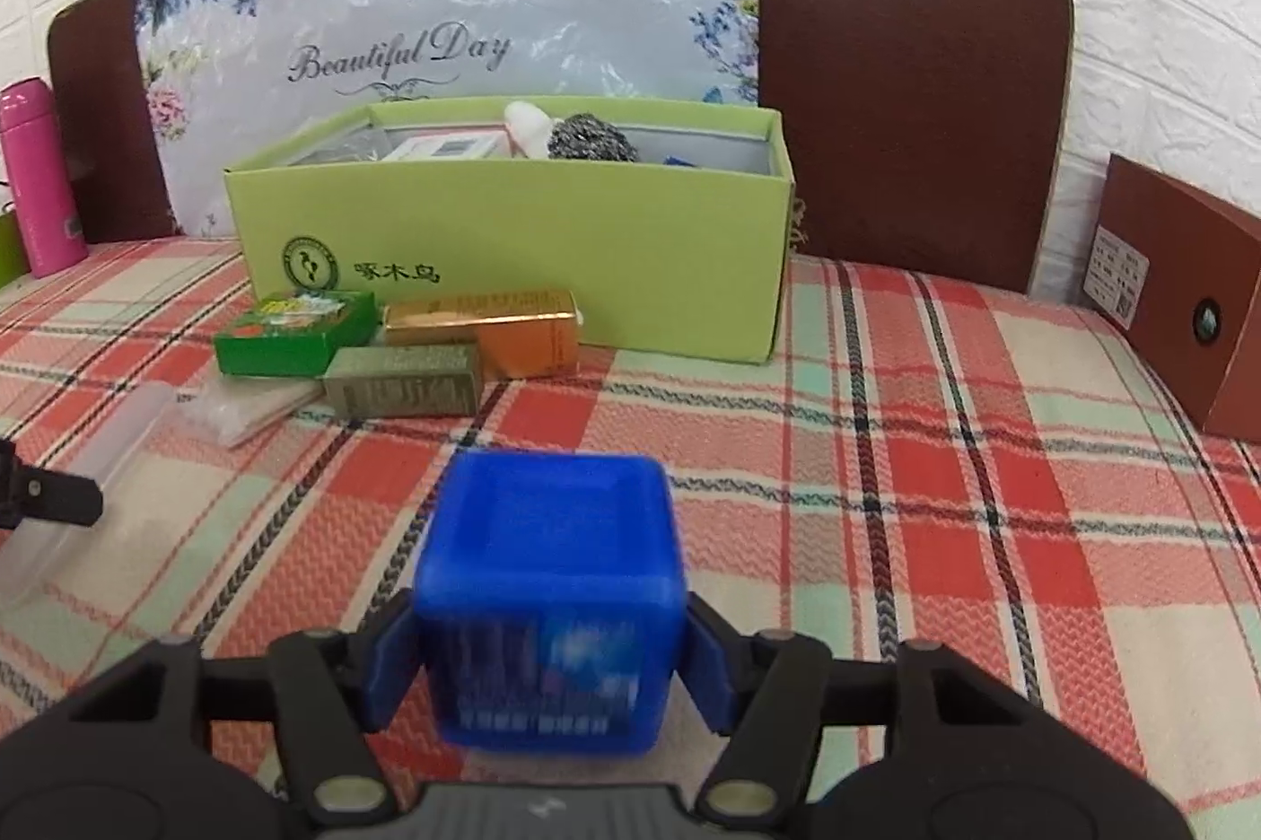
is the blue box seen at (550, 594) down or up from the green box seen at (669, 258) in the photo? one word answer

Down.

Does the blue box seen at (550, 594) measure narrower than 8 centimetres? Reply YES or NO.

YES.

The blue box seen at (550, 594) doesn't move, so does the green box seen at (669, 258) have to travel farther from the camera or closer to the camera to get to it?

Closer.

